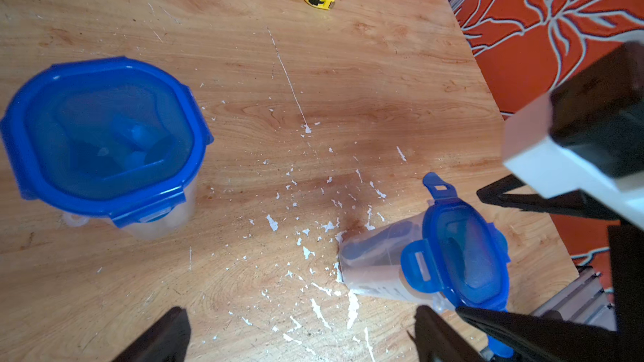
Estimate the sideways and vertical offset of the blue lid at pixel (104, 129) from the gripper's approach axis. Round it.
10 centimeters to the left; 5 centimeters up.
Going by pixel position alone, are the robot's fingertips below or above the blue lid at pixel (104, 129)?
Below.
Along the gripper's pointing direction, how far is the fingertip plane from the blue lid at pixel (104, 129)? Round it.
6 centimeters.
